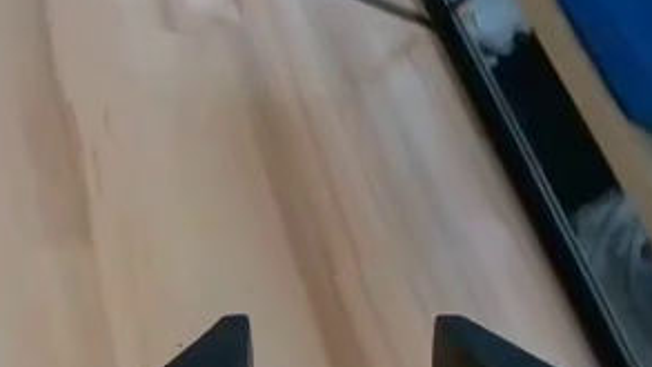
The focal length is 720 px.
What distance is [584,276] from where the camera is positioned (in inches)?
21.27

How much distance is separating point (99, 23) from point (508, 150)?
1.178 feet

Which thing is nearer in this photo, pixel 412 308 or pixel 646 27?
pixel 646 27

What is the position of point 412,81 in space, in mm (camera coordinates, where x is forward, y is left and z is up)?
(576, -67, 79)

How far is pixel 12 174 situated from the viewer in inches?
11.07

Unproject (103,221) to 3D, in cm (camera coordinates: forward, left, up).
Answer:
(29.9, 9.3, -1.6)

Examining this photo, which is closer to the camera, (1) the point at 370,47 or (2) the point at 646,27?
(2) the point at 646,27

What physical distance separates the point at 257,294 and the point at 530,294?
25.0cm

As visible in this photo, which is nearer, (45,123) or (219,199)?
(45,123)

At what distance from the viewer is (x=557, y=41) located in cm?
36.1

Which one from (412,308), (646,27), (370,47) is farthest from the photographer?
(370,47)

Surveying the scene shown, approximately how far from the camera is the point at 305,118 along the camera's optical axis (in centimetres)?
44.4

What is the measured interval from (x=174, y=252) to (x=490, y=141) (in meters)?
0.37

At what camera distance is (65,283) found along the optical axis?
0.883 ft

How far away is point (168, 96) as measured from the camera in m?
0.37

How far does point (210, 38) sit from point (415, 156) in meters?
0.17

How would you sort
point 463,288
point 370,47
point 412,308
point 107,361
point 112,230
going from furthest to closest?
point 370,47, point 463,288, point 412,308, point 112,230, point 107,361

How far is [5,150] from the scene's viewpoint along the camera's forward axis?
0.937ft

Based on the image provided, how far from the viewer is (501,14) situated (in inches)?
25.79

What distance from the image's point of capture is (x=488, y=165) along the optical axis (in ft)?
1.91

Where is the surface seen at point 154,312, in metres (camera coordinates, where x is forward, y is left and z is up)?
(0.289, 0.070, -0.053)

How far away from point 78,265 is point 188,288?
0.05 meters

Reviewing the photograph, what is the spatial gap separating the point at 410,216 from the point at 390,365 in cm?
11.9
